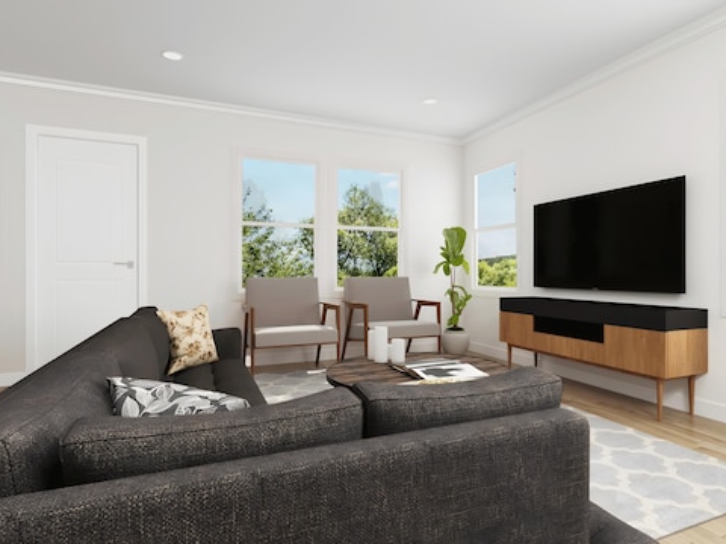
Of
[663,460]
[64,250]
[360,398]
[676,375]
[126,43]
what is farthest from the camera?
[64,250]

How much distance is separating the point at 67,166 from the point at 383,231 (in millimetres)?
3132

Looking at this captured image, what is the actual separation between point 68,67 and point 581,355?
15.1 feet

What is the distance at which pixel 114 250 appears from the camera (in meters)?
4.56

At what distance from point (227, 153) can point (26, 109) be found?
5.41ft

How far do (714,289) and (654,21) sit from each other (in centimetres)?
179

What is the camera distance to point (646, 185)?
3.35 m

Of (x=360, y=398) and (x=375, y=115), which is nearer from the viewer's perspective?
(x=360, y=398)

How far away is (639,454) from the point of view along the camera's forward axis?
7.88 feet

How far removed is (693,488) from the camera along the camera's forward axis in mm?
2018

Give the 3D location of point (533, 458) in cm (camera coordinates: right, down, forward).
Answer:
(35, 38, 95)

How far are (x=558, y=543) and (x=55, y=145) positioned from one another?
16.1ft

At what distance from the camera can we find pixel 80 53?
12.3ft

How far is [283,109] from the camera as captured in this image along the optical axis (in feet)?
16.2

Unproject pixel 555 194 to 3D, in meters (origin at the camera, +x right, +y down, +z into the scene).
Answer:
(1.80, -0.73, 4.35)

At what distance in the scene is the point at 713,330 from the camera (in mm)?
2953

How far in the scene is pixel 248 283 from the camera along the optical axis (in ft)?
15.5

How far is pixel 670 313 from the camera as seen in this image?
9.30ft

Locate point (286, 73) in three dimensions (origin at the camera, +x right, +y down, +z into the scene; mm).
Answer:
(-624, -1651, 4025)

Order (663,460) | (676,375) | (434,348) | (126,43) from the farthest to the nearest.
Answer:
(434,348) → (126,43) → (676,375) → (663,460)

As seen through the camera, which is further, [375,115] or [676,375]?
[375,115]

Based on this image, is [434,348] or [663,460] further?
[434,348]

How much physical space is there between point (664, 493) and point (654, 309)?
4.43 feet
